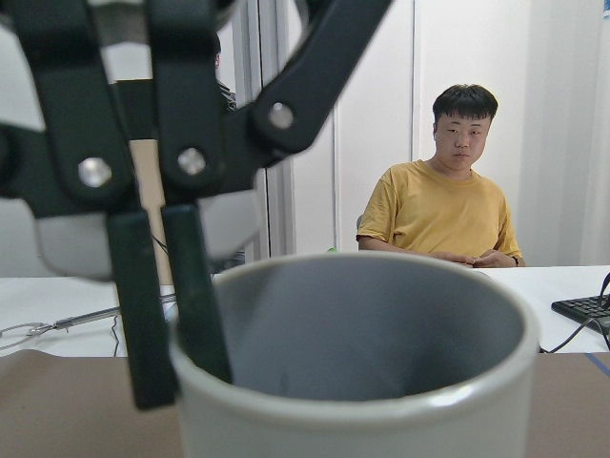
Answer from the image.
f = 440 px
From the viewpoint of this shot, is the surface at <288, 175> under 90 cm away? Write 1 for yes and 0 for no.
1
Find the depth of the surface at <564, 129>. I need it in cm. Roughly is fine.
about 236 cm
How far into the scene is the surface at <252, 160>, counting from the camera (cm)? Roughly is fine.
about 9 cm
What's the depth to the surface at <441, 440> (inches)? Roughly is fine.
about 3 in
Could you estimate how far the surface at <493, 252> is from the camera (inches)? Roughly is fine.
about 57 in
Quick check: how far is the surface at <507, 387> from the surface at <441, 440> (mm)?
about 19 mm
